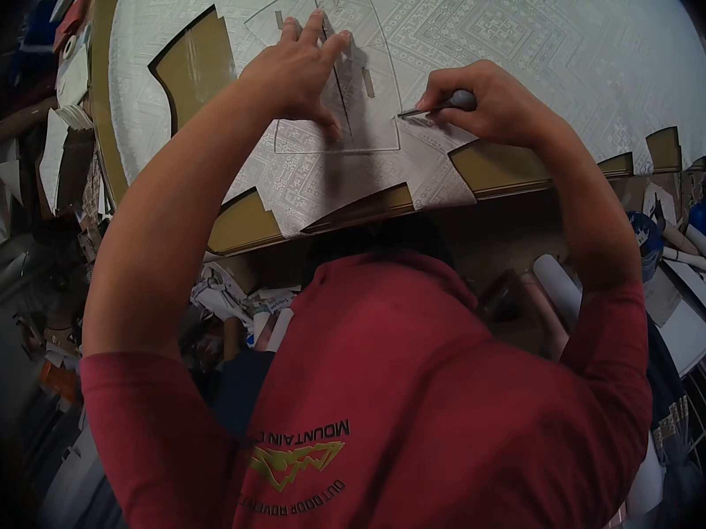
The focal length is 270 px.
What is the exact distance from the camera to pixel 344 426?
16.2 centimetres

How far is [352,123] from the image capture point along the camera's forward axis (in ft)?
0.991

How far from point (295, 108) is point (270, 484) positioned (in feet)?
1.034

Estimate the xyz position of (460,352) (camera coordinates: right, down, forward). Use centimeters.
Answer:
(9.8, 8.2, 22.5)

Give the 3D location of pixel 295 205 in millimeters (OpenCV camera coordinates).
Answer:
(-80, -82, 363)

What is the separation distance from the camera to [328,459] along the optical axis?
0.468 feet

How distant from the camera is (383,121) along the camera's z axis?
0.297m

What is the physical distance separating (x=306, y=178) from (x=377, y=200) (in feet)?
0.326

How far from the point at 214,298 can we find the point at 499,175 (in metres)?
1.744

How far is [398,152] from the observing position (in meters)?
0.313

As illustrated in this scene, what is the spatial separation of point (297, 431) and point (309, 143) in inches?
12.57

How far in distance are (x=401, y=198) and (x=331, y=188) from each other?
9.3 centimetres

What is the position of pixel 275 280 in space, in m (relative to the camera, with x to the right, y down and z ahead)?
(-0.473, 0.101, 1.618)

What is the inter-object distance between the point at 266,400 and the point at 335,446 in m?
0.075

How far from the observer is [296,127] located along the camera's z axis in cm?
31.4

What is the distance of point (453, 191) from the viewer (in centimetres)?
32.1

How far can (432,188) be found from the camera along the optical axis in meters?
0.326

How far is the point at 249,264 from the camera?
1.583 metres
